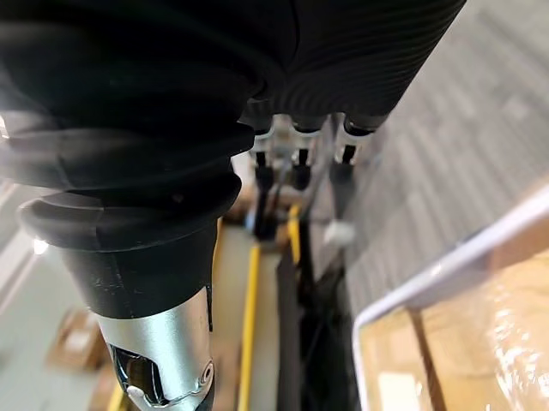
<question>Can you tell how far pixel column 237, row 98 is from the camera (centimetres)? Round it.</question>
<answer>6</answer>
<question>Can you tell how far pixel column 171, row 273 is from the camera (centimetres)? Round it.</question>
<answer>7</answer>
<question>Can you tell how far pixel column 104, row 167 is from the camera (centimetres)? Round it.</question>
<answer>5</answer>
